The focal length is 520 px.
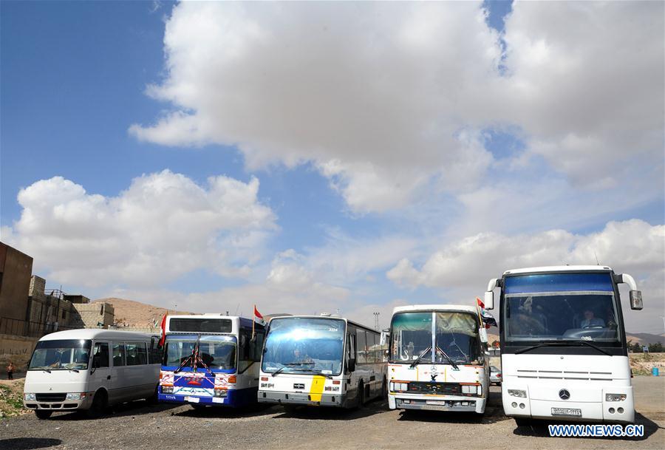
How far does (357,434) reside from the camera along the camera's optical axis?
11.8 metres

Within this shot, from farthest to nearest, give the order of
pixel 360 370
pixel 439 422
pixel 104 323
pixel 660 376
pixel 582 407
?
pixel 104 323 > pixel 660 376 > pixel 360 370 > pixel 439 422 > pixel 582 407

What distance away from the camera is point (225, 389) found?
1444 cm

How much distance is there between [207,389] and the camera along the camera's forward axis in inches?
571

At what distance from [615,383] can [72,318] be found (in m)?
54.4

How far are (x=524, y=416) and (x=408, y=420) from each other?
408 cm

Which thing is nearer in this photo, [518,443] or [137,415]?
[518,443]

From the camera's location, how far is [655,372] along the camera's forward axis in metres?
44.0

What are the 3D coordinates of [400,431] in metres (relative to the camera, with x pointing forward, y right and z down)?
(12.16, 1.59, 4.78)

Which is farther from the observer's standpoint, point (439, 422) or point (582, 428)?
point (439, 422)

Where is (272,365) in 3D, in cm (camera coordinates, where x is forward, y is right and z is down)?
(1471, -169, 394)

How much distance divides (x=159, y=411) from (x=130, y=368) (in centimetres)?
167

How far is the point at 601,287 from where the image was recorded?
35.6 feet

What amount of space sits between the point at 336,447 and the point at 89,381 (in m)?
8.14

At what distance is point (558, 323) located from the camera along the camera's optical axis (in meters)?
10.7

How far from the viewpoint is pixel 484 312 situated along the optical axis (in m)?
14.7

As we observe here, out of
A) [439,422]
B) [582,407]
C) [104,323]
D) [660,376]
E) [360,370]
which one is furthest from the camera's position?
[104,323]

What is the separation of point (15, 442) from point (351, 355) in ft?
27.6

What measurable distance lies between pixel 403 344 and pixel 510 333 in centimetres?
346

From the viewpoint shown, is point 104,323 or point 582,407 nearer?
point 582,407

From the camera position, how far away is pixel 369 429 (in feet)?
41.2

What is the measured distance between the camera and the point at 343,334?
14.9m

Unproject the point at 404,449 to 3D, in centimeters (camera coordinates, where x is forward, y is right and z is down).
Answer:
(983, 135, 421)
